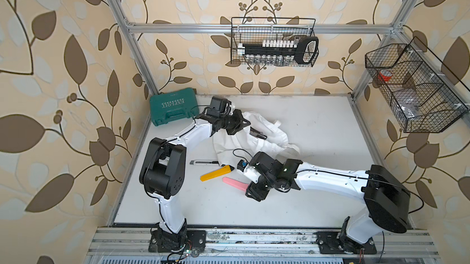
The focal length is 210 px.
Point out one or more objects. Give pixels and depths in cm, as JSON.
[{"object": "aluminium front rail", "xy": [386, 245], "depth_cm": 72.5}, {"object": "green plastic tool case", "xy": [178, 104], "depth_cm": 111.9}, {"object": "red item in basket", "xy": [383, 75], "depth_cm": 89.1}, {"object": "black socket bit holder", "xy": [268, 52], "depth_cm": 87.3}]
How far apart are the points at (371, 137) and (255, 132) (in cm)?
63.4
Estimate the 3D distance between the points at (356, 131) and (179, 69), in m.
1.001
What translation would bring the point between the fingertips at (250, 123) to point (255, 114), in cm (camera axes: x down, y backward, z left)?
-4.1, -0.3, -2.1
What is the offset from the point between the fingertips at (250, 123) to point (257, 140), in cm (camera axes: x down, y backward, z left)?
6.9, 6.1, -2.6
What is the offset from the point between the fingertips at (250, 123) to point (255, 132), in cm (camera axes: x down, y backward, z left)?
4.5, -8.3, -2.6
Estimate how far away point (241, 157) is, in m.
0.724
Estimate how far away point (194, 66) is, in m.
1.116
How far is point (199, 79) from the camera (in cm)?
117.8
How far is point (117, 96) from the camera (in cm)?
91.0
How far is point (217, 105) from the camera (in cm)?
75.1
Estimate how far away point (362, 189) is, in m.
0.456
